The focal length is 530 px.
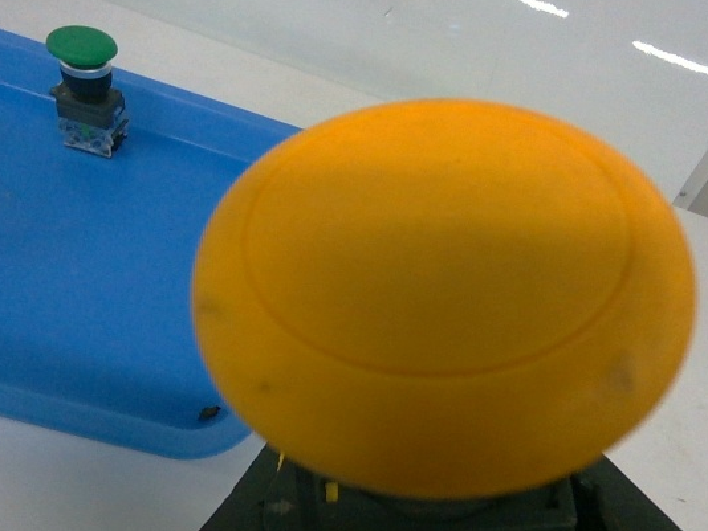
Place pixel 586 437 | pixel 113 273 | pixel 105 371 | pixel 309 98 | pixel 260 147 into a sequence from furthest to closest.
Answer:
pixel 309 98
pixel 260 147
pixel 113 273
pixel 105 371
pixel 586 437

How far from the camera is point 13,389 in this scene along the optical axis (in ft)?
0.755

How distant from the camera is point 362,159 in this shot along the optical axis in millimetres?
71

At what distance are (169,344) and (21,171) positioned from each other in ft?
0.530

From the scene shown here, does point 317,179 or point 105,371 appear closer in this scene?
point 317,179

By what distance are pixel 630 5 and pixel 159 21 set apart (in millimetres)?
445

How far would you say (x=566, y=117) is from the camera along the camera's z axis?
1.787 feet

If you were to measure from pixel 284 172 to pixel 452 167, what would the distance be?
0.073 ft

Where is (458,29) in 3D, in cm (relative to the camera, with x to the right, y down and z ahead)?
(10.1, -22.9, 51.6)

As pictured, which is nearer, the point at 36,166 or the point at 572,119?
the point at 36,166

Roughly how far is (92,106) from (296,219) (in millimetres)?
333

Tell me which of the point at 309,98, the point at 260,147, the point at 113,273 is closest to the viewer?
the point at 113,273

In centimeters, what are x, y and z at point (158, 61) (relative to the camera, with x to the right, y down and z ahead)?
(-17.1, -17.9, 47.4)

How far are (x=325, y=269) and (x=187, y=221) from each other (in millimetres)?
312

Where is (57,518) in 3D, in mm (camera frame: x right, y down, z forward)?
(-127, 109, 226)

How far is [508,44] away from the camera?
1.695 ft

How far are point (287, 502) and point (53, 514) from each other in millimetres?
210

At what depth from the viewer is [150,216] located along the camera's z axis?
349 millimetres

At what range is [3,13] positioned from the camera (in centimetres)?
46.0

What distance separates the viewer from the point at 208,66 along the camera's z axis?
19.31 inches

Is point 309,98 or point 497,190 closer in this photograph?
point 497,190

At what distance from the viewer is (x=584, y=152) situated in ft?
0.226

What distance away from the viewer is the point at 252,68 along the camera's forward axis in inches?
20.02
